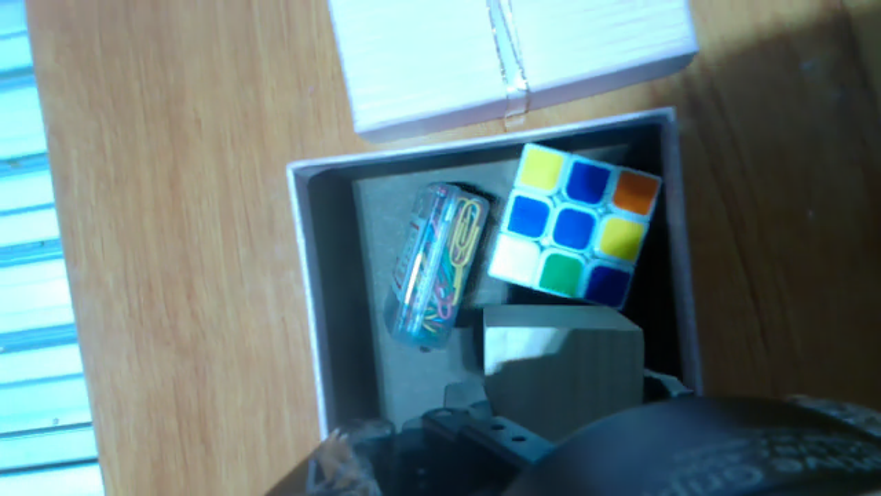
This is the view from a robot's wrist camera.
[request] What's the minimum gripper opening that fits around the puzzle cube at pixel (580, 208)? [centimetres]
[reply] 5.4 centimeters
